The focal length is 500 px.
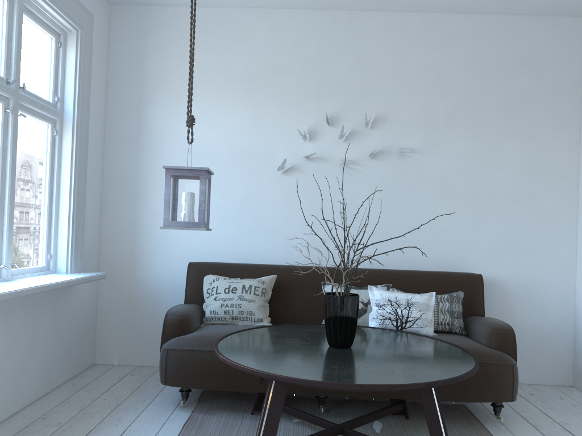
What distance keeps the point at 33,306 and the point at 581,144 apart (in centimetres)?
397

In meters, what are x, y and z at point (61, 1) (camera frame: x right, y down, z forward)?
(-1.39, -1.36, 3.05)

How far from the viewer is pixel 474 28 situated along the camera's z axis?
3.86 meters

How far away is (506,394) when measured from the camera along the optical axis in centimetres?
288

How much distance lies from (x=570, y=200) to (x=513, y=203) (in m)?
0.43

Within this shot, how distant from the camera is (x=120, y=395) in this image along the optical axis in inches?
126

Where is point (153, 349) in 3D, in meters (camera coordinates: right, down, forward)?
(-1.06, 0.95, 3.89)

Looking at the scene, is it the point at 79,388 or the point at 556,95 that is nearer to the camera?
the point at 79,388

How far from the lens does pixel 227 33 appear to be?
3.91 m

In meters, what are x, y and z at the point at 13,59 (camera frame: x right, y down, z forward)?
(-1.52, -0.92, 2.76)

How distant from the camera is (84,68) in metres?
3.41

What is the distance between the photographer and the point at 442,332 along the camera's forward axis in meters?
3.53

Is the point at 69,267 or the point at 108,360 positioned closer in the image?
the point at 69,267

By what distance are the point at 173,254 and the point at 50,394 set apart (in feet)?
4.15

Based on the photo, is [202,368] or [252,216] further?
[252,216]

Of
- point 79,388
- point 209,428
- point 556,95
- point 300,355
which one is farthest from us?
point 556,95

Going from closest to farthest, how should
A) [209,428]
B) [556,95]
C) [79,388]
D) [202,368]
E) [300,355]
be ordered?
[300,355] → [209,428] → [202,368] → [79,388] → [556,95]

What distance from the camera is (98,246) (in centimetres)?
390

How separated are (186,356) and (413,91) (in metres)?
2.56

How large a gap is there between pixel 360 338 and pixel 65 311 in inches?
78.5

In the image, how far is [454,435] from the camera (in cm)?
275

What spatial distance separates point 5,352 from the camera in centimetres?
272

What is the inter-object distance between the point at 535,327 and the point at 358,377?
2388 mm
